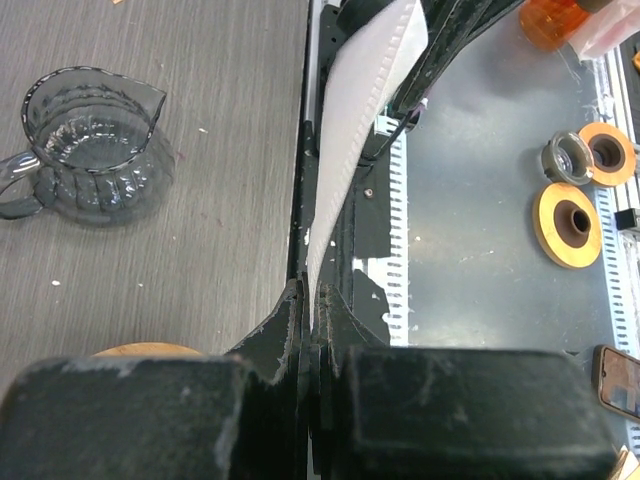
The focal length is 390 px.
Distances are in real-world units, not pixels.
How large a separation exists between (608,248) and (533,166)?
0.567 feet

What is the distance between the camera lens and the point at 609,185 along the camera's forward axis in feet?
1.869

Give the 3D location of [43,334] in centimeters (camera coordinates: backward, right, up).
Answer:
(-29.8, -21.3, -7.1)

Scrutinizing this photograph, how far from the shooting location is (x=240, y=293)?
0.361m

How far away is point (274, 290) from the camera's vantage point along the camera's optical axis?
1.226ft

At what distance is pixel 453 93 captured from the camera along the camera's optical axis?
52.2 centimetres

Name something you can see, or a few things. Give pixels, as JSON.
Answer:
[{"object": "glass carafe", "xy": [96, 140]}, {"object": "ridged white coffee filter", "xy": [361, 130]}]

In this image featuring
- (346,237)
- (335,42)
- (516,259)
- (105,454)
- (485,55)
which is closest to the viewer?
(105,454)

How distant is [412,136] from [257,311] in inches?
11.12

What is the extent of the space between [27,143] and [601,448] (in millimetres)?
407

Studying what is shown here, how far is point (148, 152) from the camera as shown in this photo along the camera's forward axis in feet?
0.923

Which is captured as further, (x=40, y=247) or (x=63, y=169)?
(x=40, y=247)

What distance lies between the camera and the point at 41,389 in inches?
1.25

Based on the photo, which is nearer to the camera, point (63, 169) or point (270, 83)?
point (63, 169)

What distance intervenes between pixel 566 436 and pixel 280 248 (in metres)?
0.361

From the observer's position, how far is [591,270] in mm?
548

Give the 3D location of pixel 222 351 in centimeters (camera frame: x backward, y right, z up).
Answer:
(-34.4, -8.6, -9.6)

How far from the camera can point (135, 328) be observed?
0.322 meters
